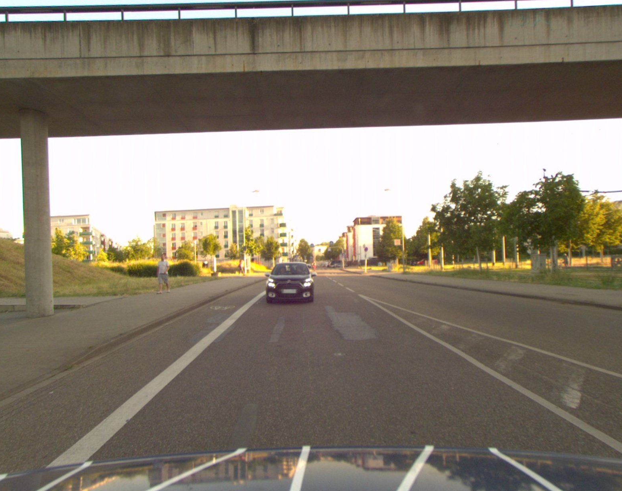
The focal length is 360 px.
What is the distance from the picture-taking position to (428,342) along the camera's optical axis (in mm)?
6943

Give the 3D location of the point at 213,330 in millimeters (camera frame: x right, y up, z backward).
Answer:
(-2359, -2051, -8646)

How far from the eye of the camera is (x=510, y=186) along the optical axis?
27578mm

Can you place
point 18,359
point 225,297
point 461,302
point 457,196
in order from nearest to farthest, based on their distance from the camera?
point 18,359 → point 461,302 → point 225,297 → point 457,196

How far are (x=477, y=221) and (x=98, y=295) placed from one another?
24927 mm

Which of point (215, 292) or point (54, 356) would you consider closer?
point (54, 356)

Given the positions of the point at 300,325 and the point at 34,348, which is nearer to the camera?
the point at 34,348

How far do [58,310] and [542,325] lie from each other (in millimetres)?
13688

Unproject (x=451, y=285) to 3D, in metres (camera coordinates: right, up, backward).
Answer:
(7.97, -2.29, -20.59)

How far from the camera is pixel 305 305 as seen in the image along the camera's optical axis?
13028 mm

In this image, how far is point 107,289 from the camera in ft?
61.6

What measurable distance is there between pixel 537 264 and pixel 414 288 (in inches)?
460

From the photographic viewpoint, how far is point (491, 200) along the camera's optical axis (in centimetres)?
2632

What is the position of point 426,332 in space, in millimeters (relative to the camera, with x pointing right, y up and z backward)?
(2564, -1931, -7983)

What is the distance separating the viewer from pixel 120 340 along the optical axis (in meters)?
7.16

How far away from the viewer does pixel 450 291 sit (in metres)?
17.9

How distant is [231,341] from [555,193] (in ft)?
67.5

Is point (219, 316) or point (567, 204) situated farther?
point (567, 204)

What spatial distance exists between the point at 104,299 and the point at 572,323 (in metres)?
15.6

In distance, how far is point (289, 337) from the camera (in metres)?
7.66

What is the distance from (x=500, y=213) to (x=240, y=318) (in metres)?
21.8

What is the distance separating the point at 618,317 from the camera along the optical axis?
32.1ft

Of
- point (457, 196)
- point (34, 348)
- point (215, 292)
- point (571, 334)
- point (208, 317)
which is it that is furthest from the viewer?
point (457, 196)
